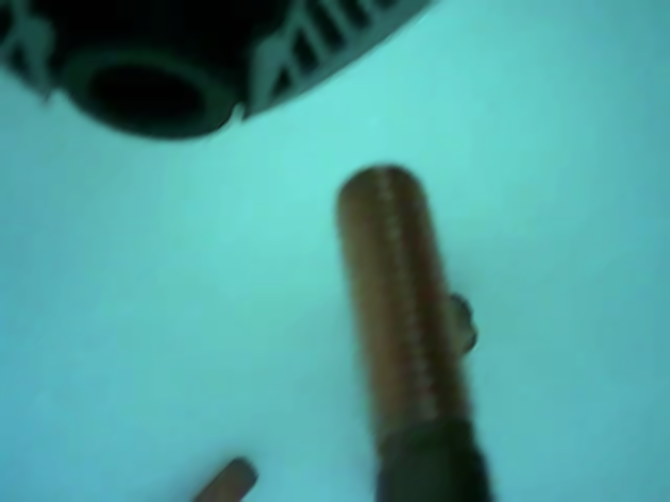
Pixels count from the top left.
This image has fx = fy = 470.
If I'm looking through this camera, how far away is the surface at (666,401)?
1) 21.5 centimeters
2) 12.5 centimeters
1

